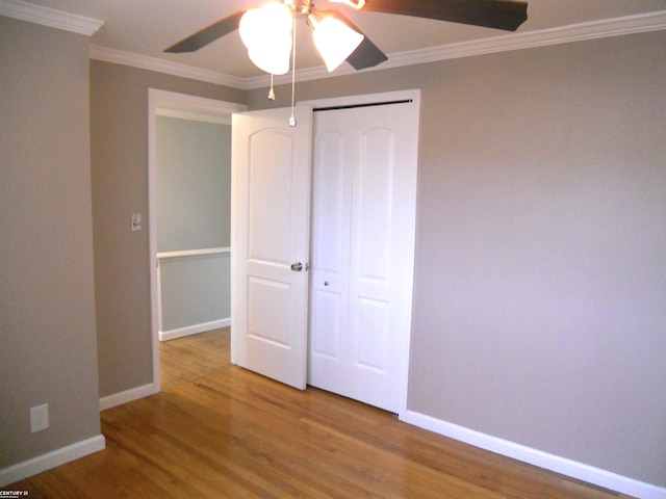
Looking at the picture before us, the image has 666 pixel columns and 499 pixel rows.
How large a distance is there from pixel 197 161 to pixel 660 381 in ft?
14.3

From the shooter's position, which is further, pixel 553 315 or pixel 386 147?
pixel 386 147

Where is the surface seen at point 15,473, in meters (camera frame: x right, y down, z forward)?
(-1.63, 1.15, 2.27)

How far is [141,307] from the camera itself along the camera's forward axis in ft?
10.5

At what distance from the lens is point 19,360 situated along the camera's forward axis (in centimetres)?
225

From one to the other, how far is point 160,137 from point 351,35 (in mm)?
3678

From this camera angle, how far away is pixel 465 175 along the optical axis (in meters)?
2.67

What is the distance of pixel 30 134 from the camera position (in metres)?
2.21

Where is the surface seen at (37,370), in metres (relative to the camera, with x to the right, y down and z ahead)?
(-1.55, 0.64, 2.32)

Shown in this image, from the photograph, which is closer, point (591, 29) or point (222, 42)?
point (591, 29)

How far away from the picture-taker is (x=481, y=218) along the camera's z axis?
263 centimetres

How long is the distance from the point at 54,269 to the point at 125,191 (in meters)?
0.86

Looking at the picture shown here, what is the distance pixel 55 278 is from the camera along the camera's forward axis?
2.35 meters

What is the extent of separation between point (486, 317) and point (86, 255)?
7.66 feet

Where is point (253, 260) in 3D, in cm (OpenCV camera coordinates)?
(-66, 9, 365)

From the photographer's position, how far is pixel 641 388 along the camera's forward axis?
225 cm

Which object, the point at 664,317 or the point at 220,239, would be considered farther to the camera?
the point at 220,239

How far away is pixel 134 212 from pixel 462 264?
225 centimetres

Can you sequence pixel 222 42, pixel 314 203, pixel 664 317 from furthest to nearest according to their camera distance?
pixel 314 203 > pixel 222 42 > pixel 664 317

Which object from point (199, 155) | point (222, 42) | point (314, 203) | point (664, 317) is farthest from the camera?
point (199, 155)

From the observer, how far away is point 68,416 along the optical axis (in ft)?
8.07

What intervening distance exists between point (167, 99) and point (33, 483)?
251 cm

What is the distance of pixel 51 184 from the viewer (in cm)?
230
